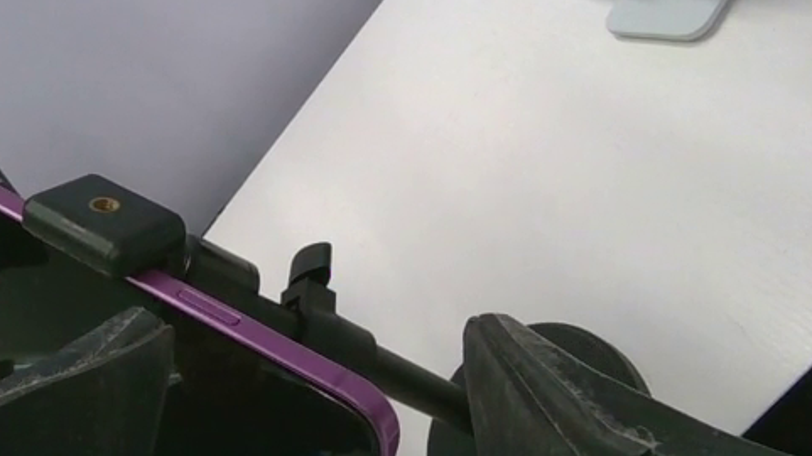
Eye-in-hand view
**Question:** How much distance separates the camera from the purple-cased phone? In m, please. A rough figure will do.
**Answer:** 0.16 m

